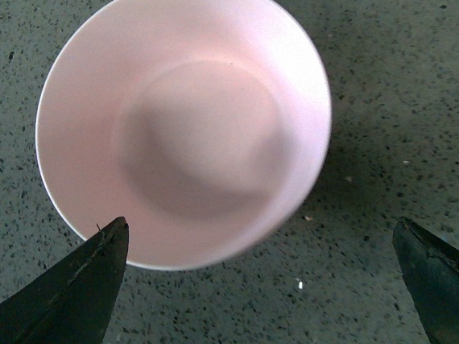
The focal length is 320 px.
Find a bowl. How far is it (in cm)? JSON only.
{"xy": [183, 122], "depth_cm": 16.8}
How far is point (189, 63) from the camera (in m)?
0.174
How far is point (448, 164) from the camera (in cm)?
14.7
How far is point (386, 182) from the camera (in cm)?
14.9
